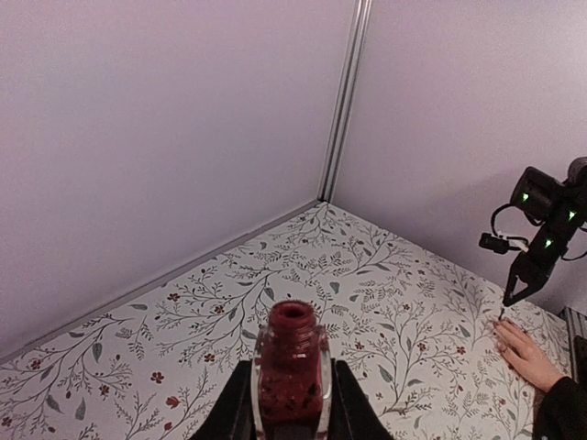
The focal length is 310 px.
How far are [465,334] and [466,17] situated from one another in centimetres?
64.7

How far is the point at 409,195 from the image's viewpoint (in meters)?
0.74

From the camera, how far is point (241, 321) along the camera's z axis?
0.44 meters

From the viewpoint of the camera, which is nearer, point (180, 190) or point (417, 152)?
point (180, 190)

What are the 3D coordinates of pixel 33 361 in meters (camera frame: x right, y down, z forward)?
(-0.340, 0.192, 0.285)

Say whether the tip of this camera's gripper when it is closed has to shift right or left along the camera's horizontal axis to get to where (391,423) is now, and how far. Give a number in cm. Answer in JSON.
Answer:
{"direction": "right", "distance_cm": 12.4}

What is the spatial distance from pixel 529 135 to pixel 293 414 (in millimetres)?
718

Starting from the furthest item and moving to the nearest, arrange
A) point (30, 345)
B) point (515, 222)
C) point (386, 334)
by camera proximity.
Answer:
1. point (515, 222)
2. point (386, 334)
3. point (30, 345)

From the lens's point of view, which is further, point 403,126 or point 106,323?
point 403,126

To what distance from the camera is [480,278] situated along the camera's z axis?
620mm

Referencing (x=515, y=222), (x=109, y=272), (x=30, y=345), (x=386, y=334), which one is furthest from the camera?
(x=515, y=222)

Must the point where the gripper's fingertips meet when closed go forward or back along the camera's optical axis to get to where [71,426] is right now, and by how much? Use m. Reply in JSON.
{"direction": "forward", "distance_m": 0.143}

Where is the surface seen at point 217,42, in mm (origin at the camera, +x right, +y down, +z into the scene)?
(-108, -258, 408)

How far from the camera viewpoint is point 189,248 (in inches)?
21.48

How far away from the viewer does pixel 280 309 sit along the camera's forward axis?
8.1 centimetres

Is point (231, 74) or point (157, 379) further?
point (231, 74)

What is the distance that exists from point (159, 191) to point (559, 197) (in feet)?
1.99

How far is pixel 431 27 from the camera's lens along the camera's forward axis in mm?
570

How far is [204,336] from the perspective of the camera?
15.77 inches

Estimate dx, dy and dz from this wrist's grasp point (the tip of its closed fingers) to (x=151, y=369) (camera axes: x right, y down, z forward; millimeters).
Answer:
(-175, 141, 242)

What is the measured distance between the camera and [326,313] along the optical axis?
0.48 meters

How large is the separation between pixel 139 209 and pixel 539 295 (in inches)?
34.88

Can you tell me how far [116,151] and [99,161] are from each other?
0.03 metres

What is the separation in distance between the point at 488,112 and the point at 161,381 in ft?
2.51

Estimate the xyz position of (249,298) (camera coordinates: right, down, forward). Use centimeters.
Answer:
(-6.4, 13.0, 48.2)

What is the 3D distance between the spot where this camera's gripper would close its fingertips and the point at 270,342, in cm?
2.5

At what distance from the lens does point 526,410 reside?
318mm
